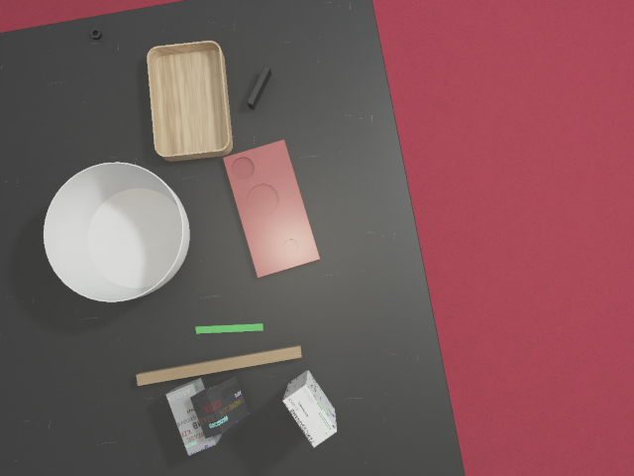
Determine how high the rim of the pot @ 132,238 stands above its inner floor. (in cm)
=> 11
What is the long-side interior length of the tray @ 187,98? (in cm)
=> 18
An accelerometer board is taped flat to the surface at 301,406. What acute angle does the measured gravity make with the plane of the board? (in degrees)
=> 90
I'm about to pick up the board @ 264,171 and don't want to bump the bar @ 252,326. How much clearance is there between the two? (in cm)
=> 7
